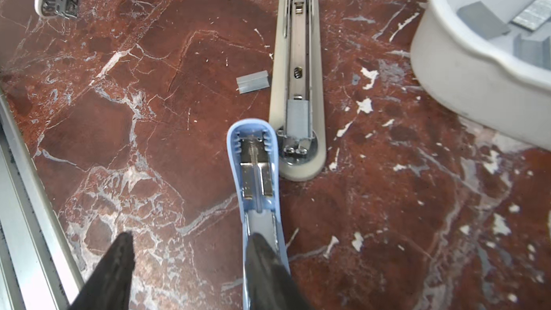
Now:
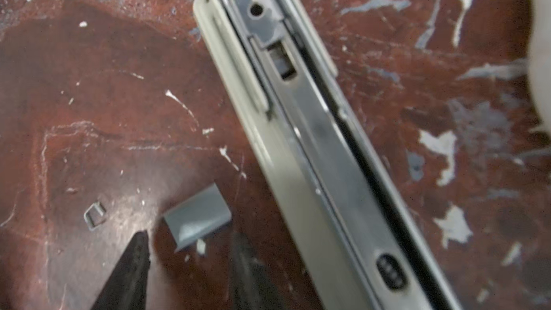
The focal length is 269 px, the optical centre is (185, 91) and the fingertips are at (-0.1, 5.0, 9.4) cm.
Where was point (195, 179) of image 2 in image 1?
[254, 61]
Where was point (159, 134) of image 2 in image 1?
[245, 42]
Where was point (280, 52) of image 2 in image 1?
[300, 6]
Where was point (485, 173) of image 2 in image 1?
[386, 89]
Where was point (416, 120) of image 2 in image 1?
[362, 63]
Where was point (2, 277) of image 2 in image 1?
[151, 77]
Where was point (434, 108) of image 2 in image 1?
[372, 60]
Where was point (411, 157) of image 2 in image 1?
[354, 75]
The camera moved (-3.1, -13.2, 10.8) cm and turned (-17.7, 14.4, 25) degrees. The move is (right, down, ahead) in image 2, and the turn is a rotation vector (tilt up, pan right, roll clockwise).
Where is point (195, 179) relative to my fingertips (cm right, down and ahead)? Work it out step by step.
Match in image 1: (254, 61)
Lens distortion: small
With the camera's turn undone = (254, 61) rotated by (17.7, -14.4, -25) degrees = (150, -39)
Disparity in y = -39 - 179 = -218 px
Pixels from centre = -39 - 91 = -130 px
Depth = (focal length * move down - pixels from centre * move ahead) / disparity = (269 * (-13.2) - (-130) * 10.8) / (-218) = (-3550.8 - (-1404)) / (-218) = -2146.8 / (-218) = 9.8 cm
Right of the camera ≈ 0.4 cm
Down from the camera ≈ 3.0 cm
From the fingertips = (right, down, depth) - fingertips = (0.4, 3.0, 9.8) - (-0.1, 5.0, 9.4) = (0.5, -2.0, 0.4) cm
If I closed now, would that point be between the fingertips? maybe
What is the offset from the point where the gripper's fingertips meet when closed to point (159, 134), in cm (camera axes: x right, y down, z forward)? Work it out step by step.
Match in image 1: (245, 42)
Lens distortion: small
With the camera's turn undone = (245, 42) rotated by (17.7, -14.4, -25) degrees = (133, -57)
Disparity in y = -57 - 134 = -191 px
Pixels from centre = -57 - 91 = -148 px
Depth = (focal length * move down - pixels from centre * move ahead) / disparity = (269 * (-13.2) - (-148) * 10.8) / (-191) = (-3550.8 - (-1598.4)) / (-191) = -1952.4 / (-191) = 10.2 cm
Right of the camera = (x - centre x) * depth / focal length = (159 - 185) * 10.2 / 269 = -1.0 cm
Down from the camera = (y - centre y) * depth / focal length = (134 - 91) * 10.2 / 269 = 1.6 cm
From the fingertips = (right, down, depth) - fingertips = (-1.0, 1.6, 10.2) - (-0.1, 5.0, 9.4) = (-0.9, -3.4, 0.8) cm
If I closed now, would that point be between the fingertips? no
